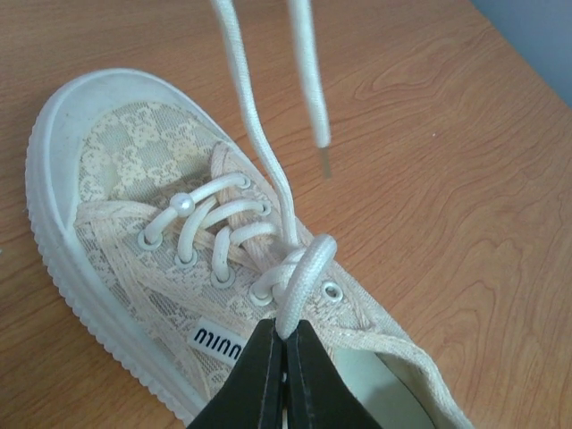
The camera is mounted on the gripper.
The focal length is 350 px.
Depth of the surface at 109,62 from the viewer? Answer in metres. Roughly 0.215 metres from the viewpoint.
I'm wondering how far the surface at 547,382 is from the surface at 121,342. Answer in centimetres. About 27.9 centimetres apart.
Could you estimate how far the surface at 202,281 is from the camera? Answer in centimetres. Approximately 12.8 centimetres.
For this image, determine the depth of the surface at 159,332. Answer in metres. Somewhere near 0.121 metres.
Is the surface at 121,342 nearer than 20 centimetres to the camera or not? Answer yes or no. Yes.
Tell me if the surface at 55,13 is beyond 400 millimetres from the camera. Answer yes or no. No.
